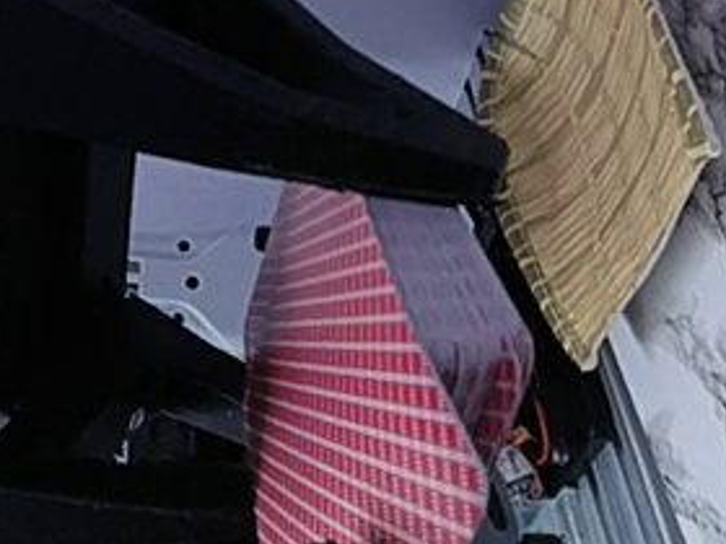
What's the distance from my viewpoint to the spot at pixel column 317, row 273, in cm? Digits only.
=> 12.9
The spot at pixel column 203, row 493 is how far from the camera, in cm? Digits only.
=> 15.0
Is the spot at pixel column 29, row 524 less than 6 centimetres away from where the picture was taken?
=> no
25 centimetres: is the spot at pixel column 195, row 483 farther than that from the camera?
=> no
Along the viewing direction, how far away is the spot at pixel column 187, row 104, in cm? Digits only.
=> 10.8
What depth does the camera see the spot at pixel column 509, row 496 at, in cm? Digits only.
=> 43.4
